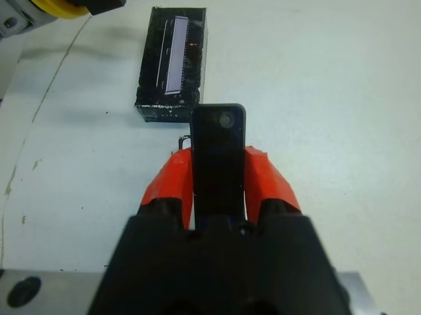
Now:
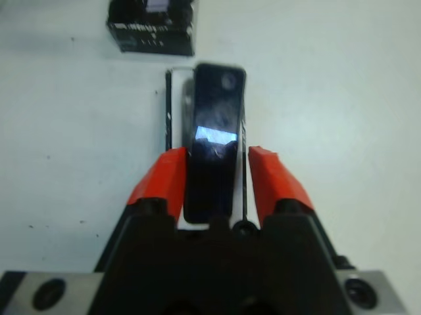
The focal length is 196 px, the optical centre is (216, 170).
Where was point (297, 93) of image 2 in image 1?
[289, 146]
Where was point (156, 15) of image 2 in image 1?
[173, 97]
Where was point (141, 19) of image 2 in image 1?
[161, 100]
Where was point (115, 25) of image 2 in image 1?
[141, 105]
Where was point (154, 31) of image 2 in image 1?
[170, 108]
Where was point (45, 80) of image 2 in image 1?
[84, 146]
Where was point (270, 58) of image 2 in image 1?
[263, 120]
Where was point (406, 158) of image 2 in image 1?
[397, 198]
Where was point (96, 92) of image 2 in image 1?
[124, 154]
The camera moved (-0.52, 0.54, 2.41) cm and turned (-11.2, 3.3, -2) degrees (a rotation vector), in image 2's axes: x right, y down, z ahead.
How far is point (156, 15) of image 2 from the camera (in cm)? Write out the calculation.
Same point in image 1: (173, 97)
Lens distortion: small
Without the rotation = (173, 97) rotated by (11.2, -3.3, 2) degrees = (160, 46)
Parallax in y = 46 − 15 = 31 px
Pixels from centre = 46 − 170 = -124 px
Depth = (focal length × move down − pixels from centre × move ahead) / parallax = (196 × 0.54 − (-124) × 2.41) / 31 = (105.84 − (-298.84)) / 31 = 404.68 / 31 = 13.1 cm
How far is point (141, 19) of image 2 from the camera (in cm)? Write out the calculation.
Same point in image 1: (161, 100)
Lens distortion: small
Without the rotation = (161, 100) rotated by (11.2, -3.3, 2) degrees = (146, 49)
Parallax in y = 49 − 19 = 30 px
Pixels from centre = 49 − 170 = -121 px
Depth = (focal length × move down − pixels from centre × move ahead) / parallax = (196 × 0.54 − (-121) × 2.41) / 30 = (105.84 − (-291.61)) / 30 = 397.45 / 30 = 13.2 cm
